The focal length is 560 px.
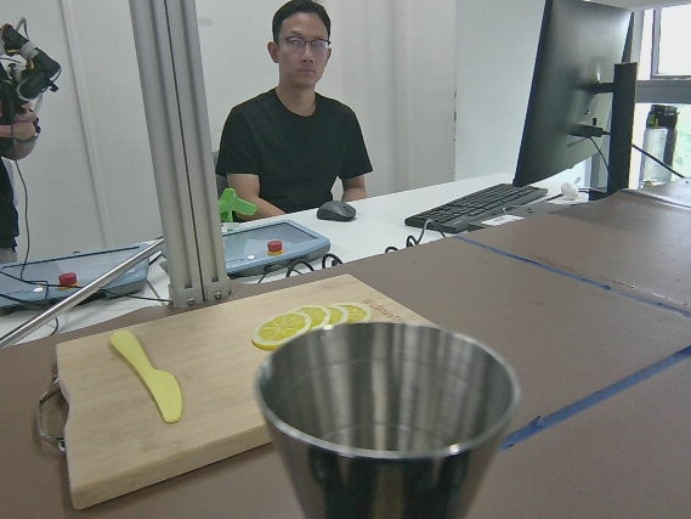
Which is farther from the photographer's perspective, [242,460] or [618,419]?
[618,419]

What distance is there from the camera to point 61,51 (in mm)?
2162

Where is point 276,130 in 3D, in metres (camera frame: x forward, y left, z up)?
(1.777, 0.219, 0.407)

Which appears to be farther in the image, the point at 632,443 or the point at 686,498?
the point at 632,443

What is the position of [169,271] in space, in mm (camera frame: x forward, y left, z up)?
(633, 199, -14)

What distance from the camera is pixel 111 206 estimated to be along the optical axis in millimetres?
2404

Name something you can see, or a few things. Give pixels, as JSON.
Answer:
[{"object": "jigger", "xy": [386, 427]}]

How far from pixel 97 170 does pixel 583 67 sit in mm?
1944

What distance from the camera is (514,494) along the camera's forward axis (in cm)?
35.4

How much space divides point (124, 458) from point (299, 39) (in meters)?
1.499

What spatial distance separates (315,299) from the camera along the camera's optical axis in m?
0.618

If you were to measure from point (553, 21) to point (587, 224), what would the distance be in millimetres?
334

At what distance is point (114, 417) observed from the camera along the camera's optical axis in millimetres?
421

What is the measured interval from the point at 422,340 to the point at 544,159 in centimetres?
90.4

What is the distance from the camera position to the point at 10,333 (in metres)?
0.796

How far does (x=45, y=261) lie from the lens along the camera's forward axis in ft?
3.578

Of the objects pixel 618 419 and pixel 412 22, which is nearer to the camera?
pixel 618 419

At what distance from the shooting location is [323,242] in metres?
1.123
